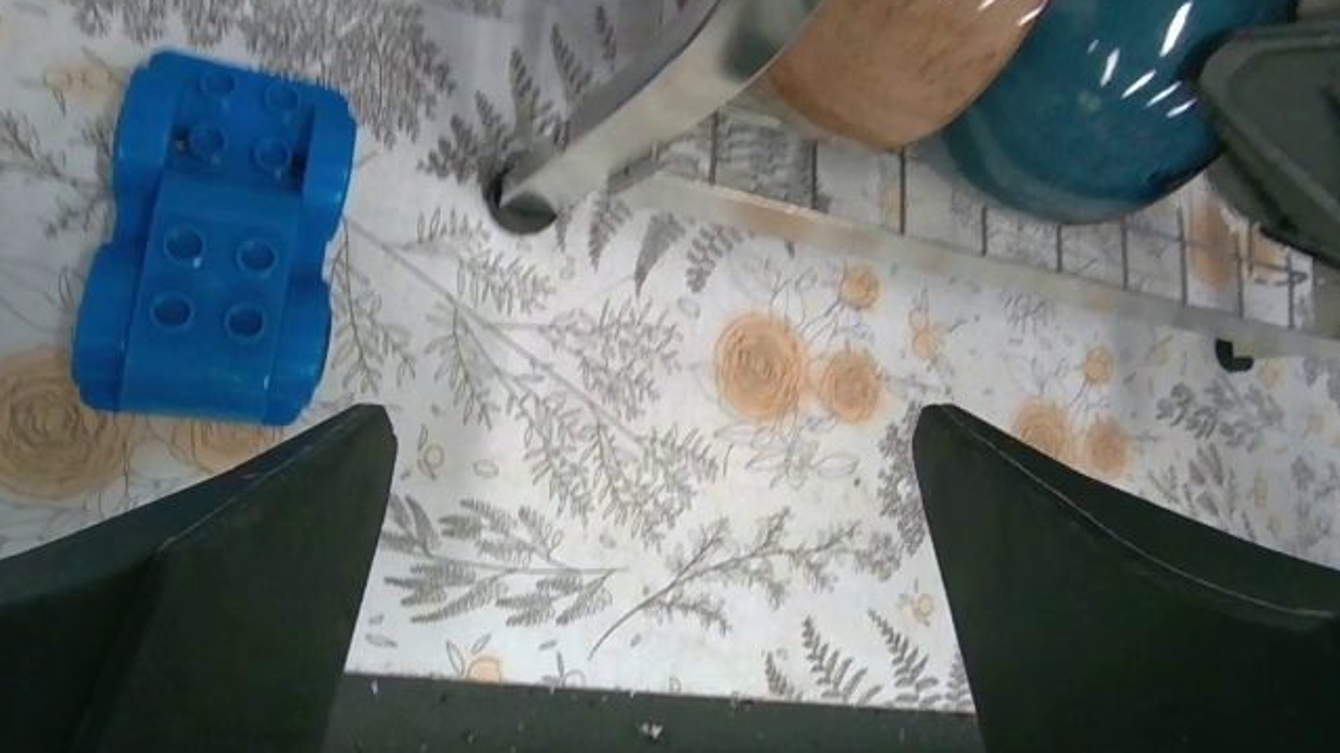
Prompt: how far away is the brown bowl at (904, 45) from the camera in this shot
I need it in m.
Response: 0.207

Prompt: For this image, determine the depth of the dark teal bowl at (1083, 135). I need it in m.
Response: 0.240

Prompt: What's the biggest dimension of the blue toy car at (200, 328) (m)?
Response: 0.093

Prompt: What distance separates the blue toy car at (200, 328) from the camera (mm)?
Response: 212

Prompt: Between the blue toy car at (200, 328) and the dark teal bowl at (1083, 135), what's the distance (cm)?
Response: 22.9

